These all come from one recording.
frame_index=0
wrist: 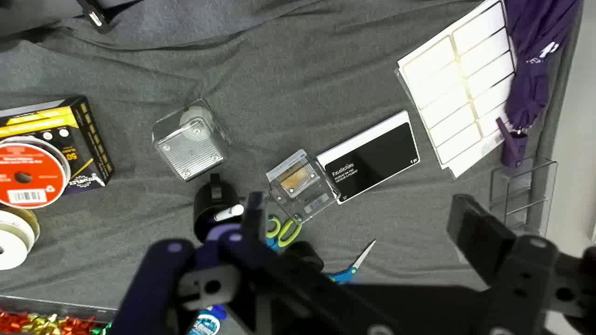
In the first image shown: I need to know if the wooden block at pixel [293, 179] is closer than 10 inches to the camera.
No
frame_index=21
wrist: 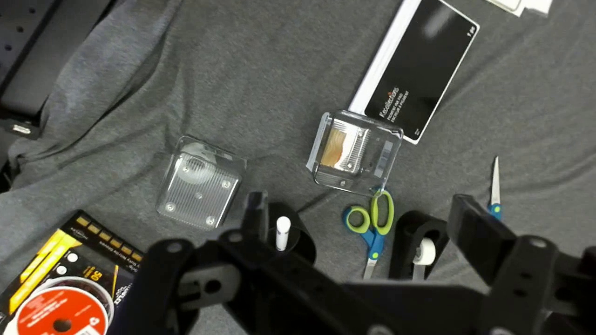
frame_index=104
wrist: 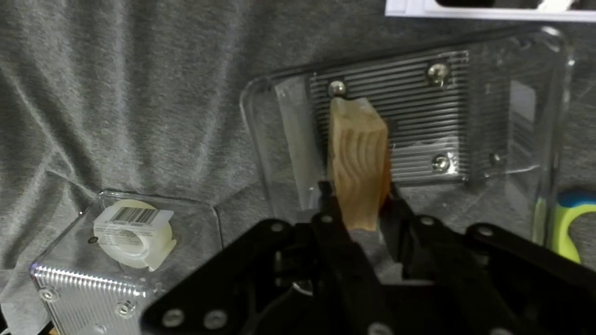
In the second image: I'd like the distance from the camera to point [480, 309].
3.1 inches
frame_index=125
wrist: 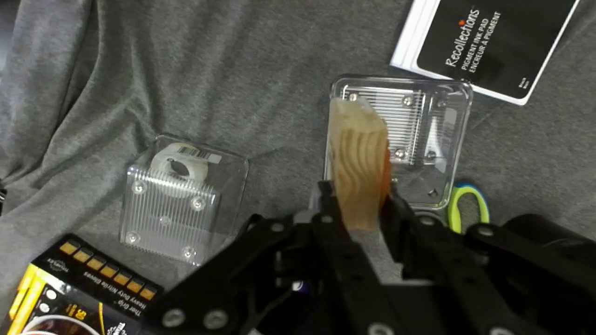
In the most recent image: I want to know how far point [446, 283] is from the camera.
3.5 inches
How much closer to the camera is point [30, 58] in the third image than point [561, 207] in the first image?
23.4 inches
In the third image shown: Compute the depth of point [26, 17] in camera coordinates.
8.3 inches
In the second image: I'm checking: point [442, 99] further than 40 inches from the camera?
No
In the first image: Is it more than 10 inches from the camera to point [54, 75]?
Yes
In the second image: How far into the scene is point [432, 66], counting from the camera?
20.1 inches
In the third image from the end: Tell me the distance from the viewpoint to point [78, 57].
16.2 inches
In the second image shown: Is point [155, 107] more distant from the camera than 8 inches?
Yes
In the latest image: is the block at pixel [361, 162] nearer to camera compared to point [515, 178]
Yes
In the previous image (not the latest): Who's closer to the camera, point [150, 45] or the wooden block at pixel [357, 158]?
The wooden block at pixel [357, 158]
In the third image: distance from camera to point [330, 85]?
7.6 inches
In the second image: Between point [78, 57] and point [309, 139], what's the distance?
12.3 inches
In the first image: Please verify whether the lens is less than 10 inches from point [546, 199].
No
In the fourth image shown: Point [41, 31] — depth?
12.1 inches
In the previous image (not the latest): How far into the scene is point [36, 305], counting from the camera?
14.3 inches
